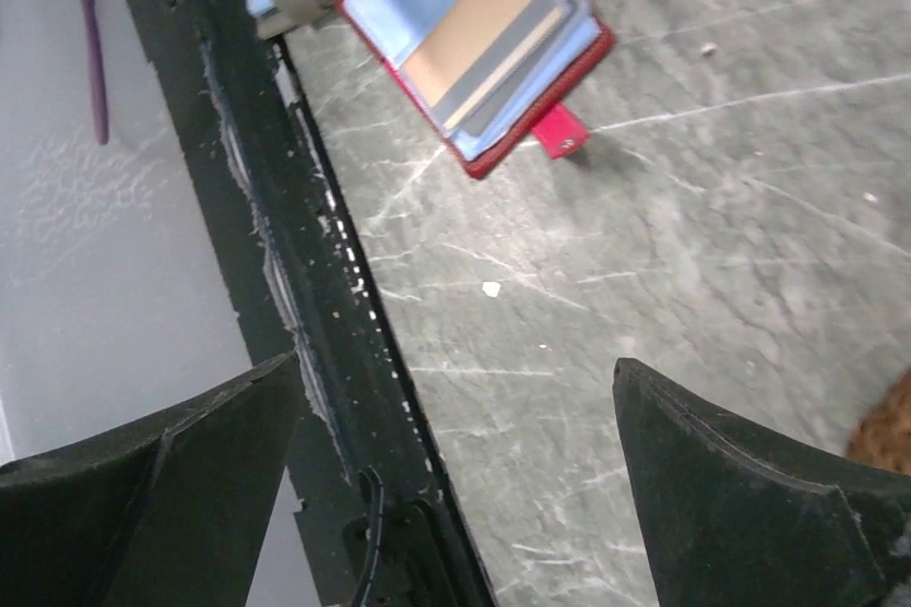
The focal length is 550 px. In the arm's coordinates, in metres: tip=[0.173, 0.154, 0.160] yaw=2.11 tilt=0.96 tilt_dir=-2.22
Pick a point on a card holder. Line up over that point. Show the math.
Card holder: at (486, 63)
Spot straight below the gripper: (603, 334)
Error right in the picture ≈ -0.061 m
Error up in the picture ≈ 0.146 m
Picture right, in the arm's axes = (cos(yaw), sin(yaw)) = (cos(2.11), sin(2.11)) = (-0.513, 0.858)
Picture up, in the arm's axes = (-sin(yaw), cos(yaw)) = (-0.858, -0.513)
Move = error right * picture right + error up * picture up = -0.061 * (-0.513, 0.858) + 0.146 * (-0.858, -0.513) = (-0.094, -0.127) m
Target = tip + move = (0.173, 0.154) + (-0.094, -0.127) = (0.079, 0.027) m
Length of the move = sqrt((-0.094)^2 + (-0.127)^2) = 0.158 m
Lined up to begin with (within 0.02 m)? 0.158 >= 0.02, so no
